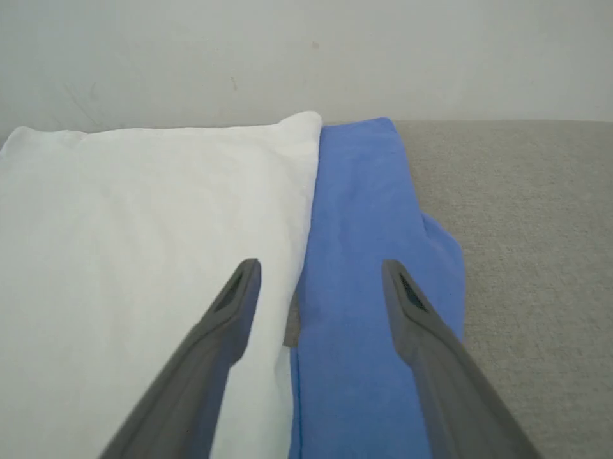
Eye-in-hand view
**Report the depth value at the pale wall at (324, 58). I need it in centimeters.**
44.2 cm

**What distance separates point (48, 120) from the camera in centimeters?**
54.4 cm

**Is the separation between point (509, 350) and the camera under 40 cm?**
yes

**Give me the depth of point (477, 52). I need it in centimeters.**
42.1 cm

**Depth estimate for point (117, 140), please. I need it in centimeters.**
34.4 cm

**Report the depth value at point (152, 132). I need it in centimeters.**
35.4 cm

**quick q: point (573, 356) under 6.7 cm from the cam?**
no

**What's the z-distance of point (552, 314) from the camera in centimeters?**
16.3 cm

